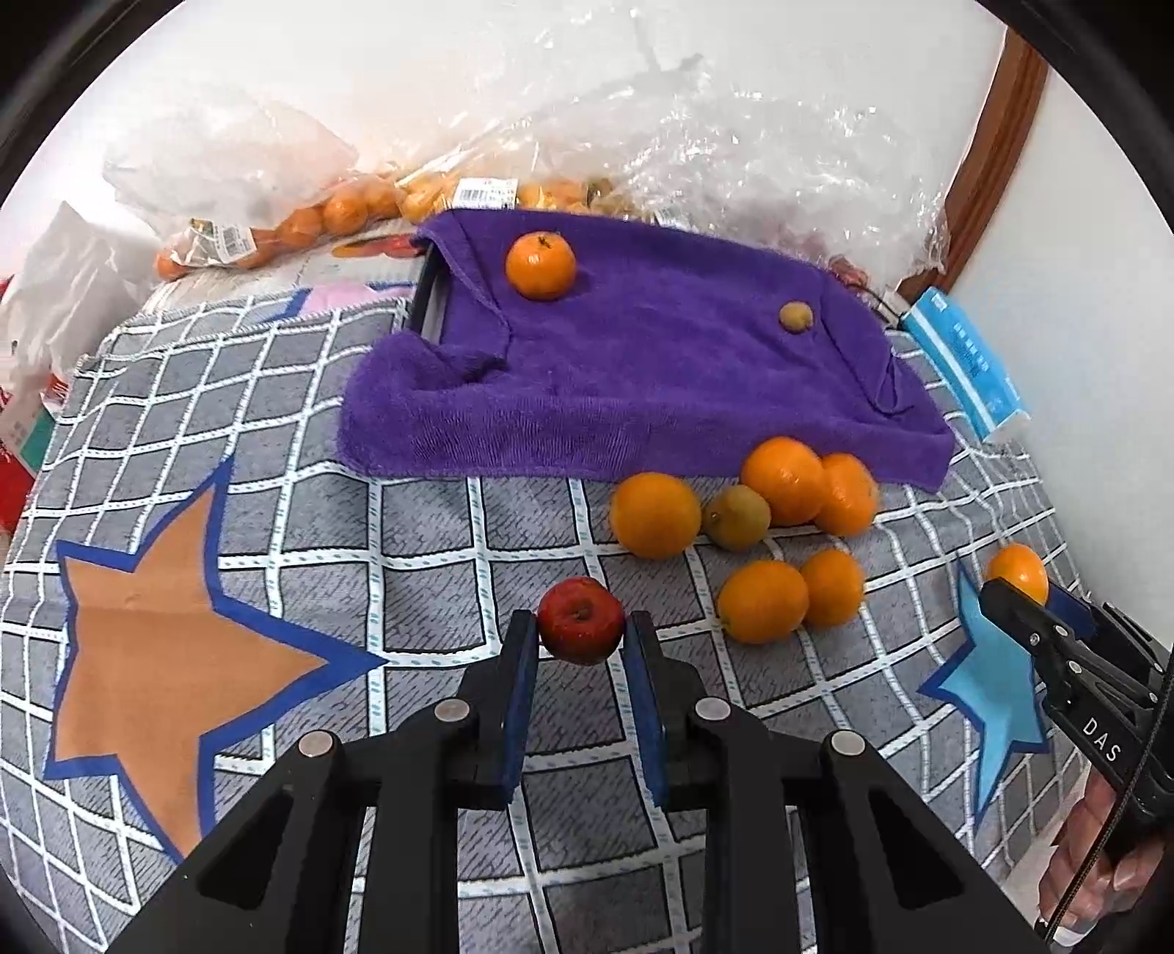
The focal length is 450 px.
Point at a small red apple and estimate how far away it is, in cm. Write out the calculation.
Pixel: (580, 617)
Edge pixels: (548, 591), (610, 653)
Apparent span = sqrt((610 - 548)**2 + (653 - 591)**2) = 88 px
Actual span ~ 2.3 cm
Depth = focal length * actual span / apparent span = 450 * 2.3 / 88 = 11.8 cm
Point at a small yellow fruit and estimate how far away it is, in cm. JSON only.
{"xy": [735, 521], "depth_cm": 17.6}
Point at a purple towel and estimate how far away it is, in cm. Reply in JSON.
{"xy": [666, 362], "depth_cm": 24.0}
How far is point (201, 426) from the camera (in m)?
0.170
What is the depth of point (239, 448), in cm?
16.7
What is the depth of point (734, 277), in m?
0.310
